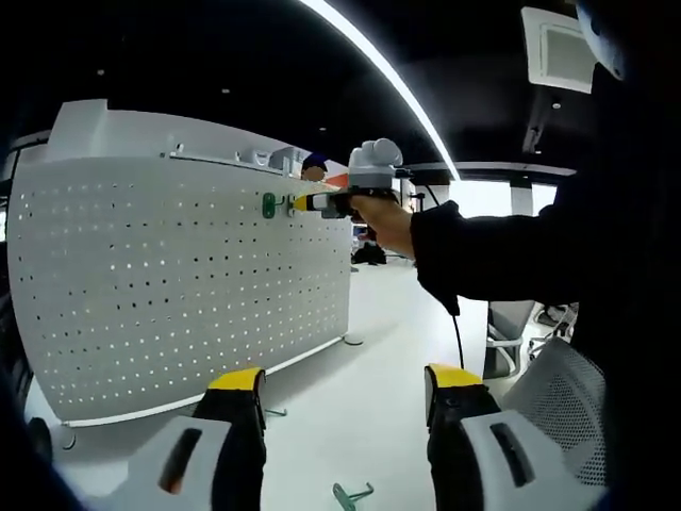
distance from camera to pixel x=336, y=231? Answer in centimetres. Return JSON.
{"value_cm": 51}
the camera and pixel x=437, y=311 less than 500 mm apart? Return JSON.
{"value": false}
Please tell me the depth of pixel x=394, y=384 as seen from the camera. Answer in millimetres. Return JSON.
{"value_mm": 368}
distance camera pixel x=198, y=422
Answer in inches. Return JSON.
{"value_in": 2}
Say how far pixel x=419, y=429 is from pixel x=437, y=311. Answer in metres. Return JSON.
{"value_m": 0.60}
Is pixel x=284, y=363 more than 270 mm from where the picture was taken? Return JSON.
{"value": true}
